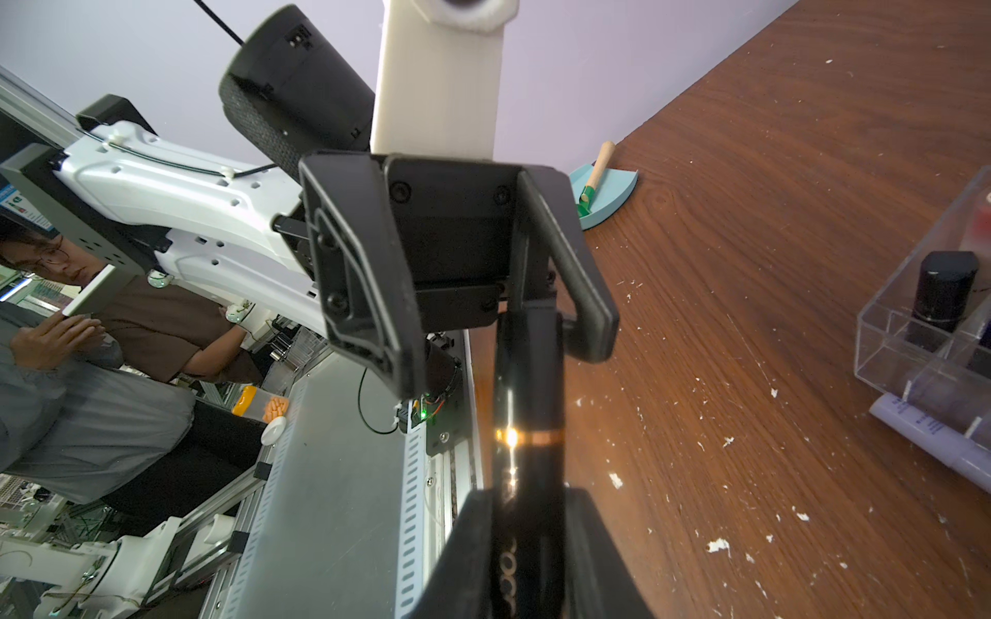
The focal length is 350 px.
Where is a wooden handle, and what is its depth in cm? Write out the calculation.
Position in the image: (607, 149)
Edge pixels: (591, 187), (610, 141)
Size in pixels = √((610 - 591)² + (187 - 141)²) = 50 px
Real size ≈ 8.4 cm
Depth = focal length · real size / size in pixels = 350 · 8.4 / 50 = 58.8 cm
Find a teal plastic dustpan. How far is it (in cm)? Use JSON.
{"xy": [617, 183], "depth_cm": 53.1}
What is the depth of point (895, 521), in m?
0.204
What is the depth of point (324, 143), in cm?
17.9
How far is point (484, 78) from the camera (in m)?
0.131
